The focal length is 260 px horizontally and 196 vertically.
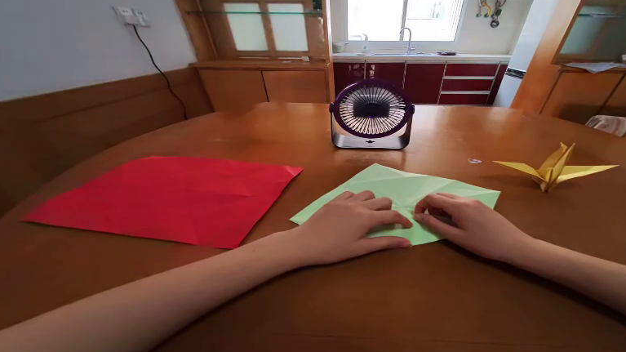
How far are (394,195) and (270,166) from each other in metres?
0.225

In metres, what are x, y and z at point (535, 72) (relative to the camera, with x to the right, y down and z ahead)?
(1.546, -0.959, 1.511)

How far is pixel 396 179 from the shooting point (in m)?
0.398

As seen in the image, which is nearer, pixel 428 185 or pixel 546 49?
pixel 428 185

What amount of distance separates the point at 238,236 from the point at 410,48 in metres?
3.434

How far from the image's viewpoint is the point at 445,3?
3032 millimetres

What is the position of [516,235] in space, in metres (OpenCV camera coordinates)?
(0.197, 0.078, 0.227)

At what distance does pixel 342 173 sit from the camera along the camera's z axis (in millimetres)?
450

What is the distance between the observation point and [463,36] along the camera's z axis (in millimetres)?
2703

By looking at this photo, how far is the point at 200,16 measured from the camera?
1.692 m

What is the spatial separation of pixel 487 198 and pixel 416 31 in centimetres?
355.5

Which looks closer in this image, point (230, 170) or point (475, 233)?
point (475, 233)

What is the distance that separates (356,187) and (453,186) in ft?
0.476

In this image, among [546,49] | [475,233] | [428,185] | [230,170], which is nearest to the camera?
[475,233]

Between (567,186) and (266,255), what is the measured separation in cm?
45.2

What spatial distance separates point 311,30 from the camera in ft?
5.481

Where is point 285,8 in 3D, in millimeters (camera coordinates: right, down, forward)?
(-169, -1425, 1631)

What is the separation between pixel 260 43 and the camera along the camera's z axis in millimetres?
1817

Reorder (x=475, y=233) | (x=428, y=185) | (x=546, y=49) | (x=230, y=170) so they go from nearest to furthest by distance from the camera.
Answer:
(x=475, y=233)
(x=428, y=185)
(x=230, y=170)
(x=546, y=49)

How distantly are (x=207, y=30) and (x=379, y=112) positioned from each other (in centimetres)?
186.6

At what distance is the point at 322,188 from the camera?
41.0 cm

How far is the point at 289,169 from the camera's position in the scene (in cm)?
45.7
